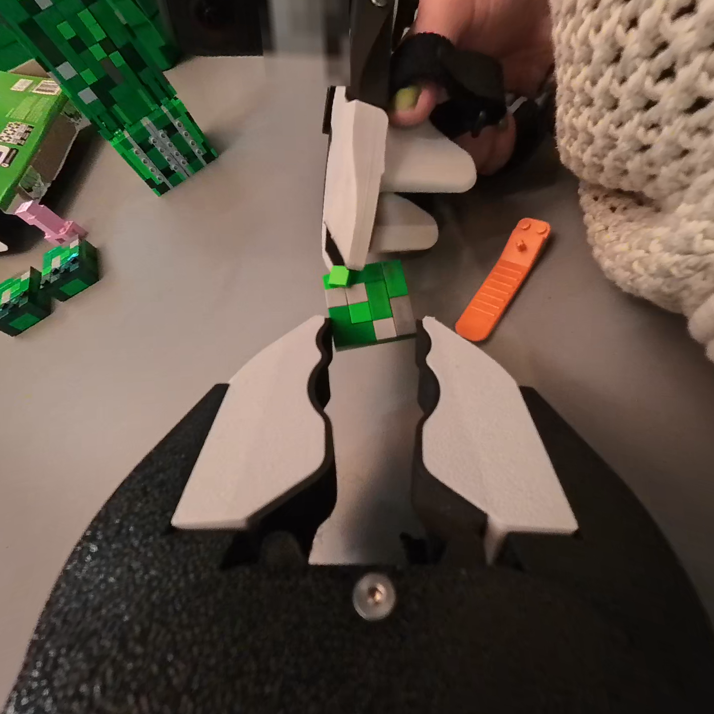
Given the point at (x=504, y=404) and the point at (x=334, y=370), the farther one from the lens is the point at (x=334, y=370).
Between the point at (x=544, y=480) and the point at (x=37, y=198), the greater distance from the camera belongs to the point at (x=37, y=198).
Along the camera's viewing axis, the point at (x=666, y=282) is 8.5 cm out.
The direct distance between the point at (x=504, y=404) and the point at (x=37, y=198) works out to 46.7 cm.
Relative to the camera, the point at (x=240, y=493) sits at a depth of 6.8 cm.
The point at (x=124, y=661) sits 4.6 cm from the camera.
